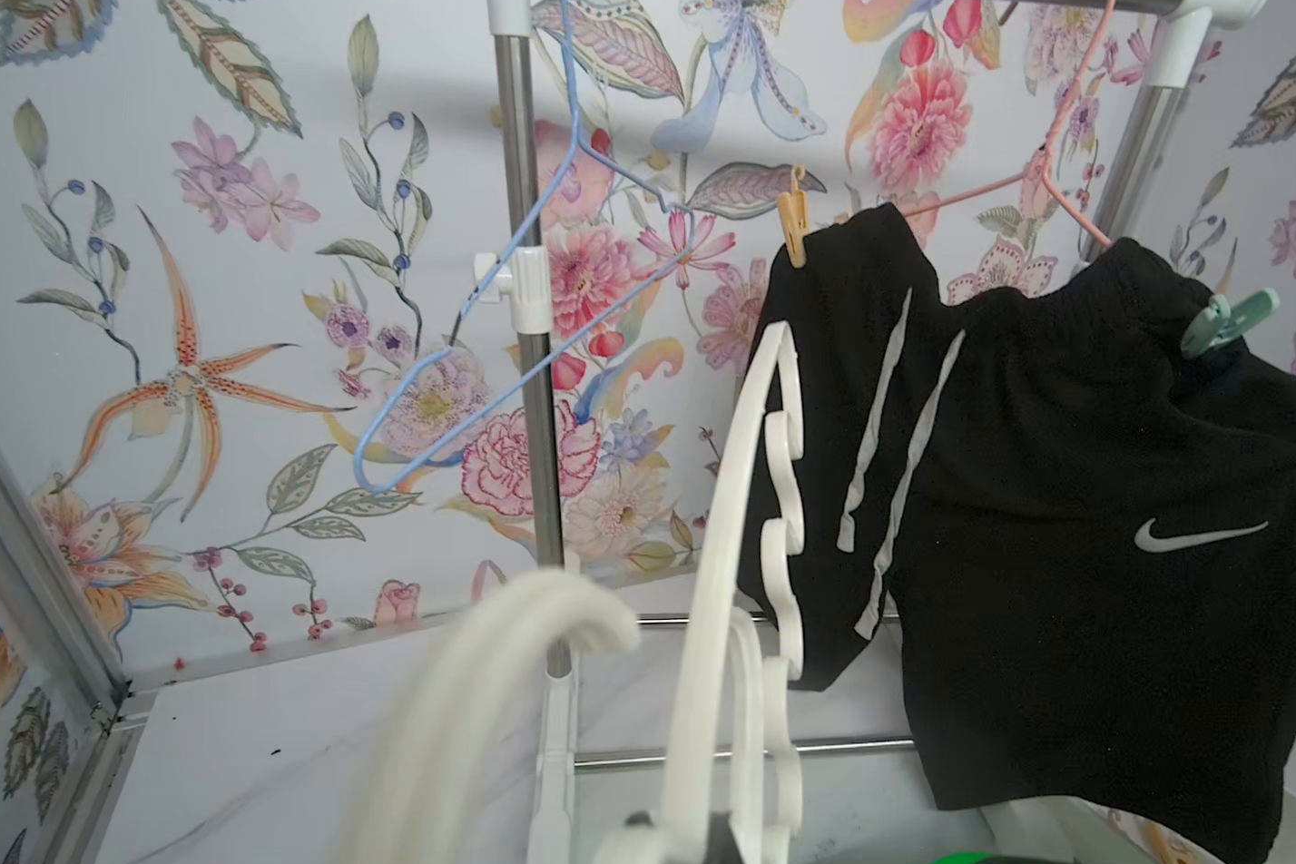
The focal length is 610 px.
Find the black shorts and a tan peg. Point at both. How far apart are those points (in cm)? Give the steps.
Black shorts: at (1090, 557), depth ≈ 41.2 cm
Tan peg: at (797, 223), depth ≈ 52.3 cm
Gap in the image plane ≈ 31.3 cm
Depth gap = 52.3 − 41.2 = 11.1 cm
Distance = √(gap in the image plane² + depth gap²) = √(31.3² + 11.1²) = 33.2 cm
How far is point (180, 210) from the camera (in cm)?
47.0
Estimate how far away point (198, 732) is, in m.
0.556
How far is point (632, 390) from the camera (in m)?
0.695
